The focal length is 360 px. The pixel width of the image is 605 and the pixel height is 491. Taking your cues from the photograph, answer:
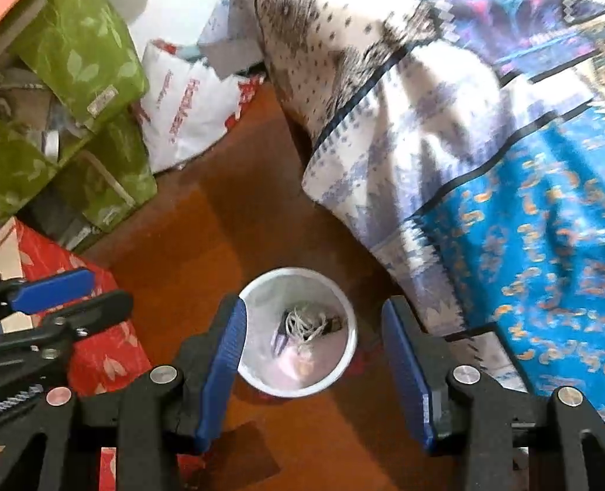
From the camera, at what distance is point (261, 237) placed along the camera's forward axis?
0.765 metres

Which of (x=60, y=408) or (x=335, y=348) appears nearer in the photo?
(x=60, y=408)

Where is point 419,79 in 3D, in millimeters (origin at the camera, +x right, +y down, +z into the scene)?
(91, -128, 249)

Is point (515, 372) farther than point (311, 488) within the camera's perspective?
No

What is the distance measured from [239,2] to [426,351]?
1.522 feet

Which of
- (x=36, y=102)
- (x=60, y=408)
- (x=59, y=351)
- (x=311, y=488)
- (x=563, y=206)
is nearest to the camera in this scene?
(x=60, y=408)

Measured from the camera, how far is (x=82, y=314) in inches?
5.86

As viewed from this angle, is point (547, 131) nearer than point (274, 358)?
Yes

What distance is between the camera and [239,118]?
0.898 metres

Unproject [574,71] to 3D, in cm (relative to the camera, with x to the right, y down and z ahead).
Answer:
(25.8, -15.9, 23.9)

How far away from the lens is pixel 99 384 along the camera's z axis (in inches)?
19.53

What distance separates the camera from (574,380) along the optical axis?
215 mm

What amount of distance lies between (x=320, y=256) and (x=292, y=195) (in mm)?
156

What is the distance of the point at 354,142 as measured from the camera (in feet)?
1.001

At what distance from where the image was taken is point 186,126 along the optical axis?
802 mm

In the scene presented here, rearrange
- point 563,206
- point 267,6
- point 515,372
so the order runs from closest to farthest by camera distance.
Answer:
1. point 563,206
2. point 515,372
3. point 267,6

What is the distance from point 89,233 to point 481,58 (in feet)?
3.098

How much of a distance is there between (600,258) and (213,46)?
0.525 meters

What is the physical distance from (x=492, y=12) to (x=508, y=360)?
312mm

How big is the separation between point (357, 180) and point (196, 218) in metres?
0.575

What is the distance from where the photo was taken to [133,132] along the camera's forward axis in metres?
0.783

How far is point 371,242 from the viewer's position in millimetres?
362

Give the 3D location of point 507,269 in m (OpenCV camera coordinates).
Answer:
(0.153, 0.021, 0.239)
